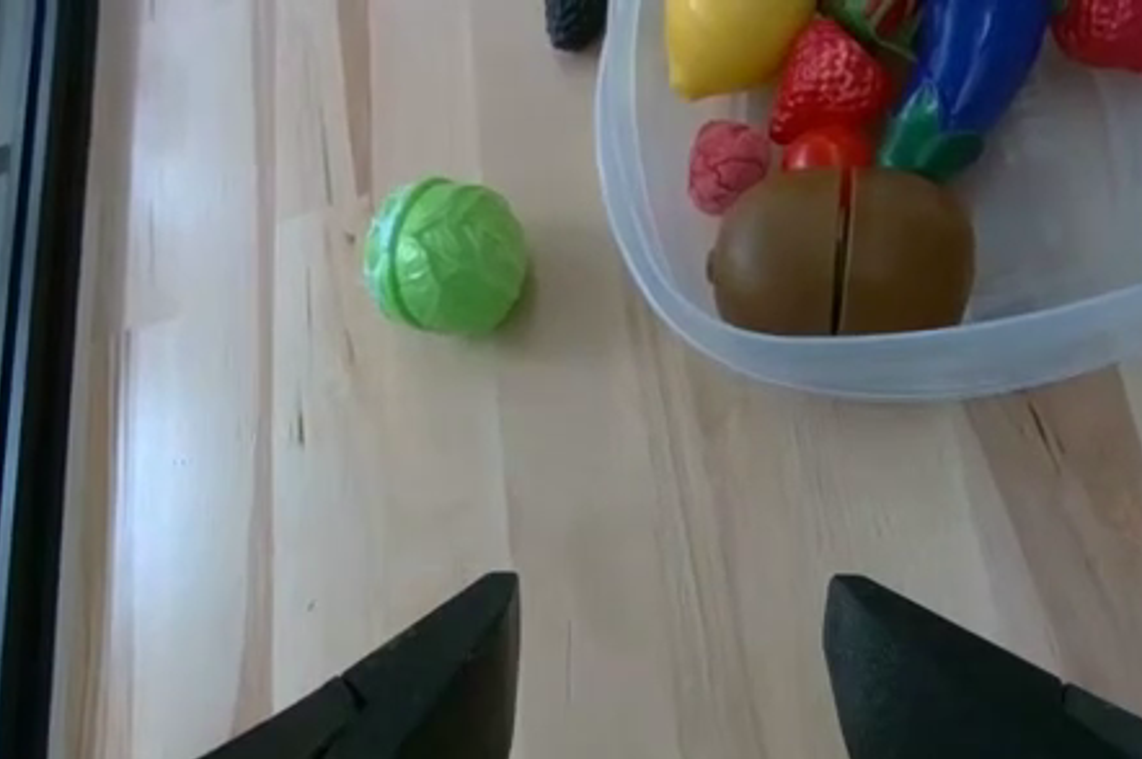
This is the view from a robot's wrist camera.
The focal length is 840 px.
How wide does the hand have to open to take the green round vegetable at (443, 241)?
A) 49 mm
B) 14 mm
C) 26 mm
D) 7 mm
A
